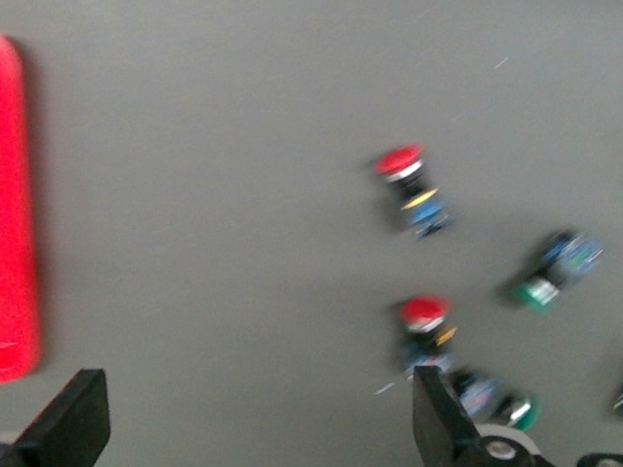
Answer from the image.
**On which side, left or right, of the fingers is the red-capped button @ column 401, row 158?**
right

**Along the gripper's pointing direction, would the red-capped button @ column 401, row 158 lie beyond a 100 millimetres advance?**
yes

